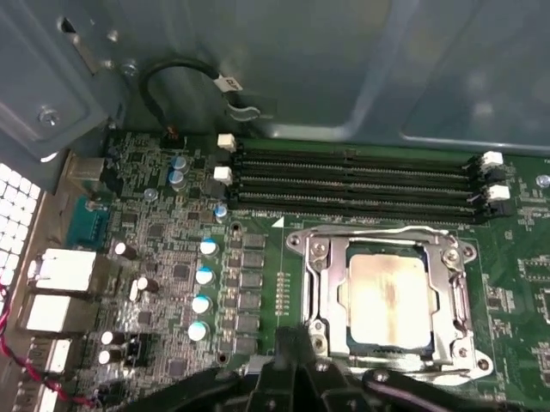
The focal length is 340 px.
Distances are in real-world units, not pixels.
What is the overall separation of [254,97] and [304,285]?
100 mm

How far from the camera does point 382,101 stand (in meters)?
0.172

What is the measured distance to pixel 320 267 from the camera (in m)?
0.175

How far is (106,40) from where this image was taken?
0.455 ft

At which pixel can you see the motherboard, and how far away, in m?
(259, 258), 0.174 m

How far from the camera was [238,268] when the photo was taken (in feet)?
0.580

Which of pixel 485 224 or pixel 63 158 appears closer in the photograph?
pixel 63 158

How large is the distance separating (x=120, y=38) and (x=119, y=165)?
77mm

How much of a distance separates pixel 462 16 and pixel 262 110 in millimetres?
100

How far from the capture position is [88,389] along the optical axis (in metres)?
0.156

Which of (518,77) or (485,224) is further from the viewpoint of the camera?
(485,224)

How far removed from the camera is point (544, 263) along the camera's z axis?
183 millimetres

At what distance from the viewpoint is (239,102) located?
0.597ft

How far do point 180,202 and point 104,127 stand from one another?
0.210 feet

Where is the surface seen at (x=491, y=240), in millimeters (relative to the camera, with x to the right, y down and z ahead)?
(120, 17, 186)

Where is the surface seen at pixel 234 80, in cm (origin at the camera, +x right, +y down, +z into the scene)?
(-1.9, -6.2, 16.3)

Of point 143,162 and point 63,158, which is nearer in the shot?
point 63,158

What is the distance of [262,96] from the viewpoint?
0.581ft
